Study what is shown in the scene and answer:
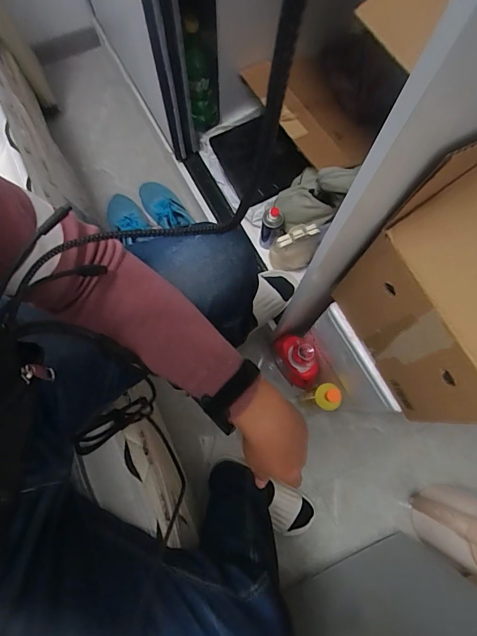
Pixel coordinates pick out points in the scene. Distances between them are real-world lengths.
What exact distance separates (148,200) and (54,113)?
0.424 m

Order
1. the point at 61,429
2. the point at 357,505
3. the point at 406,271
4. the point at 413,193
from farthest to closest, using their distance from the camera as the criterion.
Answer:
the point at 357,505 > the point at 61,429 > the point at 406,271 > the point at 413,193

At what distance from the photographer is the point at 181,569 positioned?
1.558 ft

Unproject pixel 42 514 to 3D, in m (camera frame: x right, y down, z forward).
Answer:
(-0.240, 0.239, 0.453)

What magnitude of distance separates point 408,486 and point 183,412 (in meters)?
0.628

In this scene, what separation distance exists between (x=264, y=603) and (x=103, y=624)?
195 millimetres

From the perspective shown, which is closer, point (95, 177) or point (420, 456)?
point (420, 456)

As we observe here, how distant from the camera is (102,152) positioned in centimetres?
130.7

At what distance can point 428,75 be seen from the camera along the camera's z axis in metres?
0.217

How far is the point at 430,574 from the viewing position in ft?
2.754

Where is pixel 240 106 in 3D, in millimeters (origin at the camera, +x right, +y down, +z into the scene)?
(6, -641, 1127)

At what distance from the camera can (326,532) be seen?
3.121 ft

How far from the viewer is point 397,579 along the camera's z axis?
2.805 feet

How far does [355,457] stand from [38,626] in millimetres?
808

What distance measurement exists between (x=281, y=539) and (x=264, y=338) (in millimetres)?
510

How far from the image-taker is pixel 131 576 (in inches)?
17.49

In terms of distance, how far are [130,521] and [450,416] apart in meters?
0.473

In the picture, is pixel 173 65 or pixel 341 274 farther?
pixel 173 65

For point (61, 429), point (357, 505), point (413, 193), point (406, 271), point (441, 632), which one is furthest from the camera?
point (357, 505)

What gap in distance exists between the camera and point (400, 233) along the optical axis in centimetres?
42.2

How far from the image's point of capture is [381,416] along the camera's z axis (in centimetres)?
102.6

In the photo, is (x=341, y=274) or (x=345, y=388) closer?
(x=341, y=274)

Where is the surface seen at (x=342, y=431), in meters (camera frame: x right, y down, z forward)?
(0.286, 0.313, 1.025)
